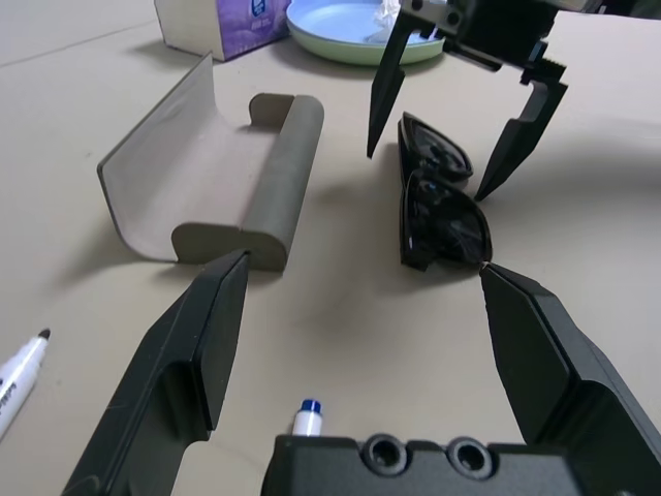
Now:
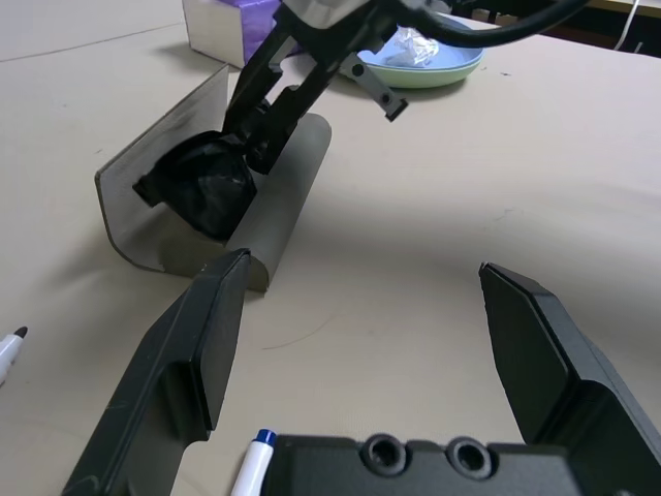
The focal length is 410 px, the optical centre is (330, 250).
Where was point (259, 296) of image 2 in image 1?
[277, 275]
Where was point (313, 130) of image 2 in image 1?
[307, 111]
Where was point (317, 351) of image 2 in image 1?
[342, 322]
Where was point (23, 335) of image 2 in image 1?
[47, 337]
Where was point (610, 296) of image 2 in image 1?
[616, 241]
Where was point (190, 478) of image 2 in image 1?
[236, 455]
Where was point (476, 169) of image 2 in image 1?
[469, 136]
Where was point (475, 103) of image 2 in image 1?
[458, 75]
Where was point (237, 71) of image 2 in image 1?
[217, 63]
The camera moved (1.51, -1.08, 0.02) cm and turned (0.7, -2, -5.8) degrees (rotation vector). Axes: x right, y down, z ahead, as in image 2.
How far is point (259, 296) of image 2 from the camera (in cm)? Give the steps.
Same point in image 1: (277, 275)
Lens distortion: small
With the camera's turn undone = (277, 275) rotated by (-0.7, 2, 5.8) degrees = (289, 275)
Shift in x = 289 − 259 = 30 px
Pixels from centre = 289 − 330 = -41 px
Depth = (focal length × move right − pixels from centre × move ahead) / shift = (410 × 1.51 − (-41) × 0.02) / 30 = (619.1 − (-0.82)) / 30 = 619.92 / 30 = 20.7 cm
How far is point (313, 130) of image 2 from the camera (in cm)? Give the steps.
Same point in image 1: (307, 111)
Lens distortion: small
With the camera's turn undone = (307, 111) rotated by (-0.7, 2, 5.8) degrees = (335, 116)
Shift in x = 335 − 313 = 22 px
Pixels from centre = 335 − 330 = 5 px
Depth = (focal length × move right − pixels from centre × move ahead) / shift = (410 × 1.51 − 5 × 0.02) / 22 = (619.1 − 0.1) / 22 = 619 / 22 = 28.1 cm
